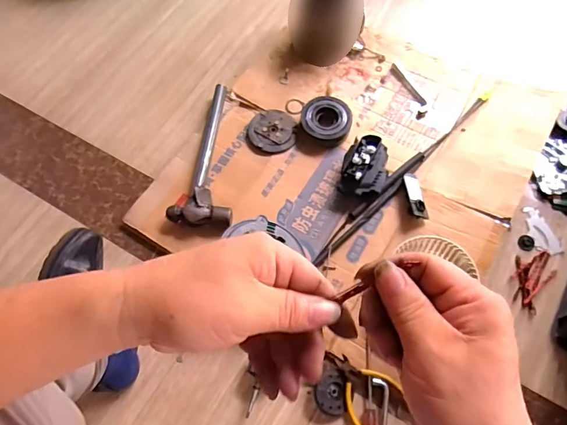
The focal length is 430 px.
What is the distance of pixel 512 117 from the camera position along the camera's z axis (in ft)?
2.923

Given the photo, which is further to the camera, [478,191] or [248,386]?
[478,191]

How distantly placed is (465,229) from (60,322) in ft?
2.384

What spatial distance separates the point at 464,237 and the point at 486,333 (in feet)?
1.976

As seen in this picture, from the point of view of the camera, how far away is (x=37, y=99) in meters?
1.006

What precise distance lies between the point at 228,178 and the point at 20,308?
65.5 centimetres

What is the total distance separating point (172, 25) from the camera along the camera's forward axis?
1.099 metres

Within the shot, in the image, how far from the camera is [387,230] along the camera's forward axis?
0.815m

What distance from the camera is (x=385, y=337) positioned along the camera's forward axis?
0.260 meters

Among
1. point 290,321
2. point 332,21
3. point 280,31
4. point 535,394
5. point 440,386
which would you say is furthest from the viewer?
point 280,31

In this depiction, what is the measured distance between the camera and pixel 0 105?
3.309 feet

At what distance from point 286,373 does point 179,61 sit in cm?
93.4

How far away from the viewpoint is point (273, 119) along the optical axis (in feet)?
3.043

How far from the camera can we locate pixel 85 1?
115.5 centimetres

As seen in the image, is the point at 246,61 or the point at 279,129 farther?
the point at 246,61

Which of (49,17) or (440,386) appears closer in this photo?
(440,386)

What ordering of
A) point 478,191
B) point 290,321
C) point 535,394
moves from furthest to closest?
point 478,191 → point 535,394 → point 290,321

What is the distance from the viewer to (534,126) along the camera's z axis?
871mm

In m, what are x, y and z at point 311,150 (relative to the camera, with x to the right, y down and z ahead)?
(0.057, -0.128, 0.895)

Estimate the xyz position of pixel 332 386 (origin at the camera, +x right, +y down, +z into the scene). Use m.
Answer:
(0.079, 0.281, 0.701)

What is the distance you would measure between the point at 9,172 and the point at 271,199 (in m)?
0.562

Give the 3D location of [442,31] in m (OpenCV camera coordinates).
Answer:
(0.389, -0.442, 1.061)

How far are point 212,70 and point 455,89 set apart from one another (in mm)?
553
